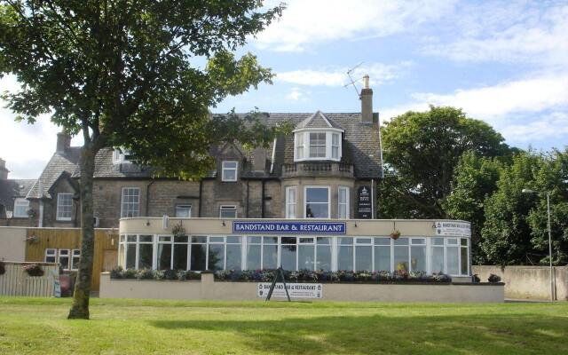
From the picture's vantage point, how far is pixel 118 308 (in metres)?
21.4

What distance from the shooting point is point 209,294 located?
32062 millimetres

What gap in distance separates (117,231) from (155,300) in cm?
1469

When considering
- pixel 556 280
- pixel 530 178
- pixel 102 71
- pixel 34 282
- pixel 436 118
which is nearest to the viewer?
pixel 102 71

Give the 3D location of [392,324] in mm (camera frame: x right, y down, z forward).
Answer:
(2430, 3283, 14852)

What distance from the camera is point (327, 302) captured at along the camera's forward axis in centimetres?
2712

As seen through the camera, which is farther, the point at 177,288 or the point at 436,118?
the point at 436,118

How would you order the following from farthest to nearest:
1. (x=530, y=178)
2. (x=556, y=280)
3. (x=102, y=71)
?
(x=530, y=178) > (x=556, y=280) > (x=102, y=71)

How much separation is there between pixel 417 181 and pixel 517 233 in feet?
47.1

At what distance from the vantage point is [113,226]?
137 ft

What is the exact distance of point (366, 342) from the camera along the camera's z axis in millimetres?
12641

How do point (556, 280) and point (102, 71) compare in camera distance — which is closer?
point (102, 71)

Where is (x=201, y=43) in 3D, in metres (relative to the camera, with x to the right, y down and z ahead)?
(-2.29, -3.69, 18.36)

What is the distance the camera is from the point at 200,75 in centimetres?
1845

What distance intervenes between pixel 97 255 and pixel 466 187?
28.1 metres

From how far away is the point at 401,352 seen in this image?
12.0m

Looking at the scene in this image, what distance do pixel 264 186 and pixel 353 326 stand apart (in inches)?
1034

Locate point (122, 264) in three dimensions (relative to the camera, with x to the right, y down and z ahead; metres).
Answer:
(-8.54, 4.64, 35.25)

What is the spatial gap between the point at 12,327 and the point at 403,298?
2176cm

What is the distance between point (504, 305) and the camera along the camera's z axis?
24141 mm

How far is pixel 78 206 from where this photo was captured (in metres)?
43.1

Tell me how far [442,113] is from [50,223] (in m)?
32.5

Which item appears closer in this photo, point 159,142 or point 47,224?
point 159,142
